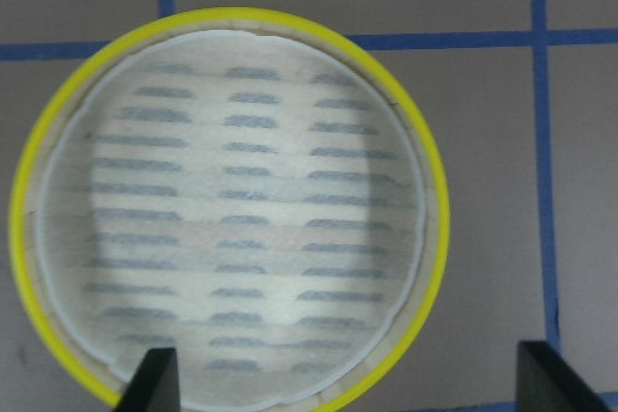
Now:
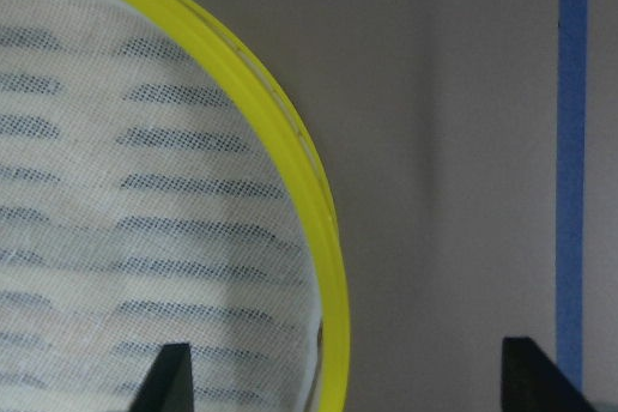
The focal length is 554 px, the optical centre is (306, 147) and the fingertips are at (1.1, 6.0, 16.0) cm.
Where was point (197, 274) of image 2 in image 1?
[352, 202]
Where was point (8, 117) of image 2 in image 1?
[253, 117]
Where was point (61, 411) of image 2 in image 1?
[273, 286]
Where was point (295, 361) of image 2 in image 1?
[406, 249]
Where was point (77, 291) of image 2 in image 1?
[285, 214]
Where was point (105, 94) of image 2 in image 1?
[305, 104]
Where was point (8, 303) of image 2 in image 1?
[246, 222]
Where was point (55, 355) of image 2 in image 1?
[272, 252]
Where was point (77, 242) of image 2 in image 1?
[287, 186]
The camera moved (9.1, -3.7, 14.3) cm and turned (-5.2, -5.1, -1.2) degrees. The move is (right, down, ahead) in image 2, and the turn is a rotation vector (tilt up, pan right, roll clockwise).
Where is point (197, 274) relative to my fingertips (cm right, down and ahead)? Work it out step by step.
In image 1: (352, 202)
Lens distortion: small
Without the rotation = (352, 202) rotated by (5.2, 5.1, 1.2) degrees = (401, 153)
Parallax in x = 401 - 197 = 204 px
Pixels from centre = 401 - 306 = 95 px
Depth = (focal length × move right - pixels from centre × move ahead) / parallax = (554 × 9.1 - 95 × 14.3) / 204 = (5041.4 - 1358.5) / 204 = 3682.9 / 204 = 18.1 cm
Right of the camera = (x - centre x) × depth / focal length = (197 - 306) × 18.1 / 554 = -3.6 cm
Down from the camera = (y - centre y) × depth / focal length = (274 - 147) × 18.1 / 554 = 4.1 cm
Offset = (right, down, depth) - fingertips = (-3.6, 4.1, 18.1) - (1.1, 6.0, 16.0) = (-4.7, -1.9, 2.1) cm
If I closed now, would that point be between the fingertips? no
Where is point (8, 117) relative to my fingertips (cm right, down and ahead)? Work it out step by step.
In image 1: (253, 117)
Lens distortion: small
Without the rotation = (253, 117) rotated by (5.2, 5.1, 1.2) degrees = (303, 66)
Parallax in x = 303 - 8 = 295 px
Pixels from centre = 303 - 306 = -3 px
Depth = (focal length × move right - pixels from centre × move ahead) / parallax = (554 × 9.1 - (-3) × 14.3) / 295 = (5041.4 - (-42.9)) / 295 = 5084.3 / 295 = 17.2 cm
Right of the camera = (x - centre x) × depth / focal length = (8 - 306) × 17.2 / 554 = -9.3 cm
Down from the camera = (y - centre y) × depth / focal length = (117 - 147) × 17.2 / 554 = -0.9 cm
Offset = (right, down, depth) - fingertips = (-9.3, -0.9, 17.2) - (1.1, 6.0, 16.0) = (-10.4, -6.9, 1.2) cm
If I closed now, would that point be between the fingertips? no
